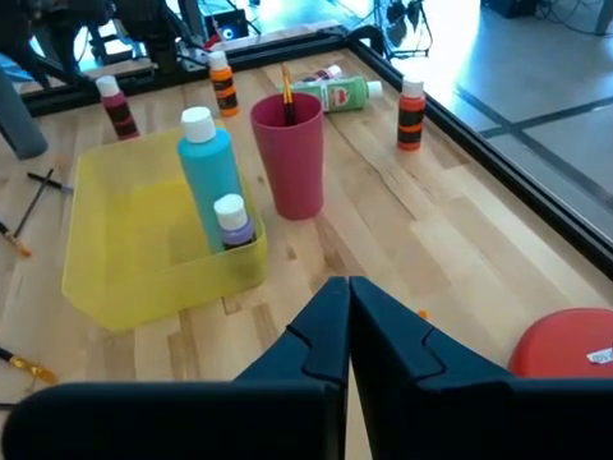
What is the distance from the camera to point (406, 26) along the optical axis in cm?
251.5

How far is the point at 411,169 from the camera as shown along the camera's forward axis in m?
0.542

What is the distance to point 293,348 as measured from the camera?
2.69 inches

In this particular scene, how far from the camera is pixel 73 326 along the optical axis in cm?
41.2

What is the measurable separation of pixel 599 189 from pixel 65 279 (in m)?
1.968

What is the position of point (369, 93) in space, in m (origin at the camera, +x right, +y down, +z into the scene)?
(0.100, -0.213, 0.649)

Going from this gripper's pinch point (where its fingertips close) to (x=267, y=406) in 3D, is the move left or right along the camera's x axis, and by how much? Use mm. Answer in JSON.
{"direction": "left", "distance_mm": 16}

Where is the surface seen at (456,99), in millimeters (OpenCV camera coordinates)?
(849, -740, 2321)

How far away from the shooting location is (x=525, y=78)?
2415 mm

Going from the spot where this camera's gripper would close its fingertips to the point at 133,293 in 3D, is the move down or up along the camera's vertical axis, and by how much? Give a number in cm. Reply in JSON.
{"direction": "down", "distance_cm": 3.8}

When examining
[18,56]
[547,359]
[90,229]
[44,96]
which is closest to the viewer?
[547,359]

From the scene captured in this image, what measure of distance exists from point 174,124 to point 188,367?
449 millimetres

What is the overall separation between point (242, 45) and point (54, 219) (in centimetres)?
54.8

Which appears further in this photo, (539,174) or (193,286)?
(539,174)

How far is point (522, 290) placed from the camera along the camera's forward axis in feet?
1.281

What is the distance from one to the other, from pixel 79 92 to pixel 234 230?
59.7 cm

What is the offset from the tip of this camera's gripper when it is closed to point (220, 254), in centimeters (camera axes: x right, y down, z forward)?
(-8.9, 0.4, 26.2)

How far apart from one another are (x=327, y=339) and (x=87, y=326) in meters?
0.410

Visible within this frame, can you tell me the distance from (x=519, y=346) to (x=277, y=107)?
1.083ft

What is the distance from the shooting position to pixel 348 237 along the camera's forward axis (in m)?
0.465

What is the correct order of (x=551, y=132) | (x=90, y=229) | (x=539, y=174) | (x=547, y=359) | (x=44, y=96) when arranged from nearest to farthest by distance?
(x=547, y=359) < (x=90, y=229) < (x=44, y=96) < (x=539, y=174) < (x=551, y=132)

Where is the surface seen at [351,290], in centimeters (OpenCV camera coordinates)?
(1.1, 1.4, 9.6)

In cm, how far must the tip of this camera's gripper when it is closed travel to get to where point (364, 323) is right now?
2.1

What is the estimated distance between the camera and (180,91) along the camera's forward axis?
77.8cm

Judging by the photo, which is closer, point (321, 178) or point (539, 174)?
point (321, 178)

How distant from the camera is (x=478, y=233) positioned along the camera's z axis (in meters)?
0.449

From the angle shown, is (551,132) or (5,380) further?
(551,132)
